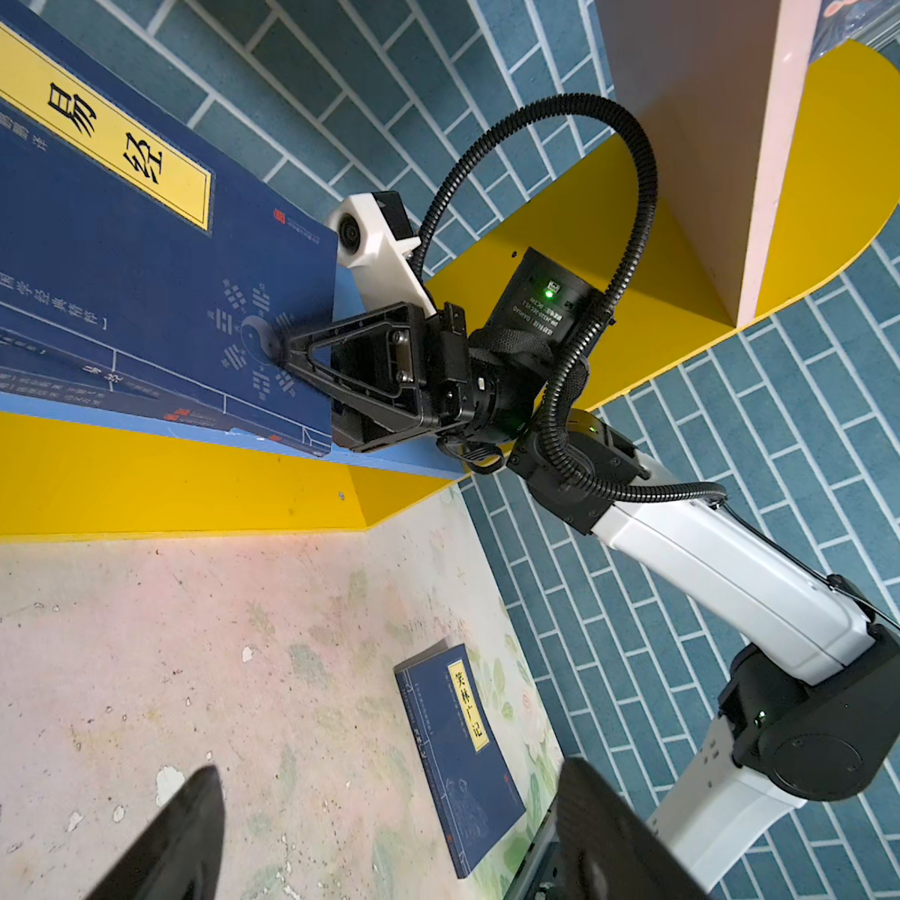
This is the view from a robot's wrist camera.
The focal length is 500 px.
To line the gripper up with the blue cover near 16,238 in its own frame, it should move 12 cm to the left and 8 cm up.
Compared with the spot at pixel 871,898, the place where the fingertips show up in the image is higher.
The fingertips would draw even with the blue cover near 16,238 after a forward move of 12 cm.
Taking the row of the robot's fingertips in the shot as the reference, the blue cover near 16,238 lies above it.
